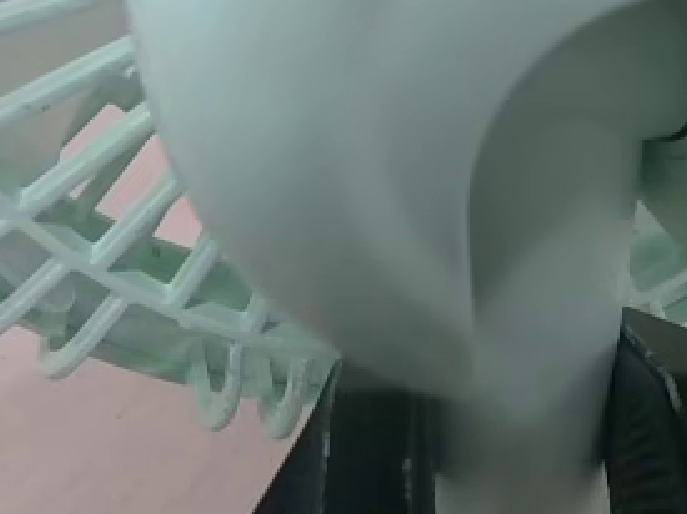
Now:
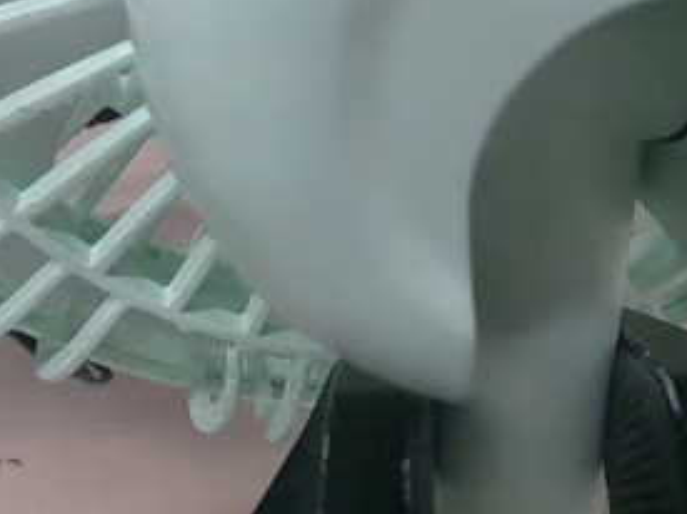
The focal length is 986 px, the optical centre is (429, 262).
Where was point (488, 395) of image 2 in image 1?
moved
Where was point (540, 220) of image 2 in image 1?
moved
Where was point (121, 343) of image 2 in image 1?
on the gripper
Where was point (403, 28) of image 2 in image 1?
moved
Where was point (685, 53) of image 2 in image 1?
on the gripper
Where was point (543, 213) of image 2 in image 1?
moved
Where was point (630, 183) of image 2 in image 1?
on the gripper
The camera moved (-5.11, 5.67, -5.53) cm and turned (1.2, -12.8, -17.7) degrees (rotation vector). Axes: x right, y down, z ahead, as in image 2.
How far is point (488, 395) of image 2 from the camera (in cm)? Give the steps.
In image 1: it moved, so can't triangulate
Depth ≈ 7.9 cm
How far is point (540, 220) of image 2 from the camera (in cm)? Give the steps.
In image 1: it moved, so can't triangulate
Depth ≈ 6.8 cm
